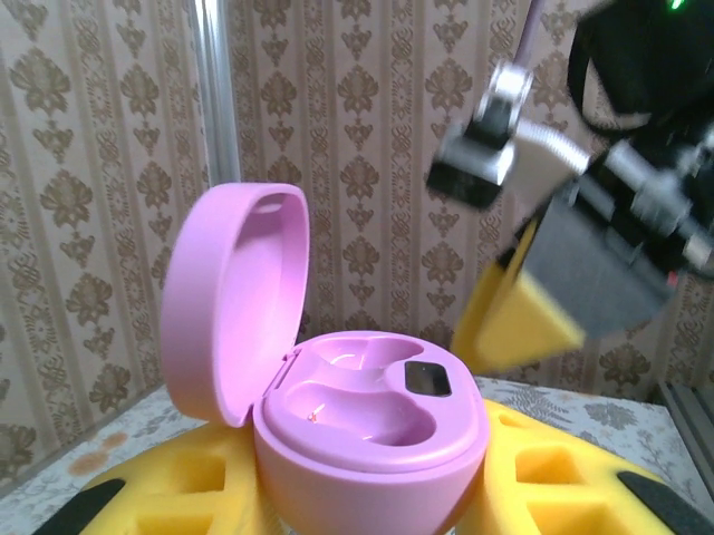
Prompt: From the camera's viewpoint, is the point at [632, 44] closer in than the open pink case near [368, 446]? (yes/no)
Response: no

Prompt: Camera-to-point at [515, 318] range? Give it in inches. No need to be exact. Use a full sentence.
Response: The distance between the lens and the point at [515, 318] is 7 inches.

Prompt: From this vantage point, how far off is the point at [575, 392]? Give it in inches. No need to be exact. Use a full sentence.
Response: The camera sees the point at [575, 392] at a depth of 24 inches.

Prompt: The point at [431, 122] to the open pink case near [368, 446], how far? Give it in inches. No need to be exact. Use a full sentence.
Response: The actual distance between the point at [431, 122] and the open pink case near [368, 446] is close to 25 inches.

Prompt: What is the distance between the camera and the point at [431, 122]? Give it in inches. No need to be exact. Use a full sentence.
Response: The distance between the lens and the point at [431, 122] is 26 inches.

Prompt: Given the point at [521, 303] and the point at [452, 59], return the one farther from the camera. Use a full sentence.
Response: From the camera's viewpoint, the farther of the point at [521, 303] and the point at [452, 59] is the point at [452, 59].

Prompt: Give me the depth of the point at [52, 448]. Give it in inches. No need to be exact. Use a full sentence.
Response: The camera is separated from the point at [52, 448] by 22 inches.

